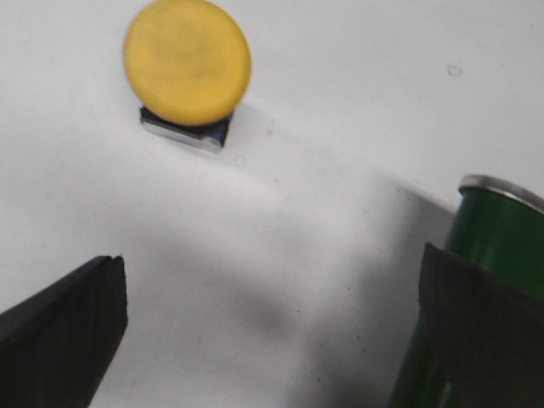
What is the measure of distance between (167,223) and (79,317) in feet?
0.358

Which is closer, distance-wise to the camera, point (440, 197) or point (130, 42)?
point (130, 42)

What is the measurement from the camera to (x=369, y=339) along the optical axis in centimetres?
21.0

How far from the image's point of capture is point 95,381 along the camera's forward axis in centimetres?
9.3

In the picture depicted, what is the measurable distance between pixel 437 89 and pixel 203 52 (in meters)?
0.151

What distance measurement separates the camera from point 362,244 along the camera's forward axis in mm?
214

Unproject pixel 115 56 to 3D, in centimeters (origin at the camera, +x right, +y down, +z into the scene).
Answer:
(-7.4, -6.0, 19.6)

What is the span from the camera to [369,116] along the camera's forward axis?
0.722ft

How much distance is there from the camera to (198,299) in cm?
19.6

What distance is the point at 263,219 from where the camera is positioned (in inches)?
8.07

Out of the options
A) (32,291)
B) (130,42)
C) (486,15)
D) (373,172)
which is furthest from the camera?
(486,15)

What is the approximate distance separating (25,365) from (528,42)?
0.920ft

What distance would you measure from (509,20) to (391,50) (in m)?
0.078

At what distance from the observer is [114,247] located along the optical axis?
191 millimetres

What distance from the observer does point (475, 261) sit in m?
0.150

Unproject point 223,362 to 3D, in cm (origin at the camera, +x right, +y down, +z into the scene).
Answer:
(-2.3, 8.3, 19.7)

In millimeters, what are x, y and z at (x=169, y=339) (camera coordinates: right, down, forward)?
(-47, 71, 193)

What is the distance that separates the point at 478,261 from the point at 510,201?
2.5 centimetres

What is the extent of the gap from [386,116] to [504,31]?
0.298 feet

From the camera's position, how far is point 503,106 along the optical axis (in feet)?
0.777

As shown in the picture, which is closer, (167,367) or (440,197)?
(167,367)

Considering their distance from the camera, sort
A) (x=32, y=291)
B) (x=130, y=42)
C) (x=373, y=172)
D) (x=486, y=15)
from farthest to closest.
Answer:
(x=486, y=15)
(x=373, y=172)
(x=32, y=291)
(x=130, y=42)

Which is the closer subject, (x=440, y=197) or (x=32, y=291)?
(x=32, y=291)
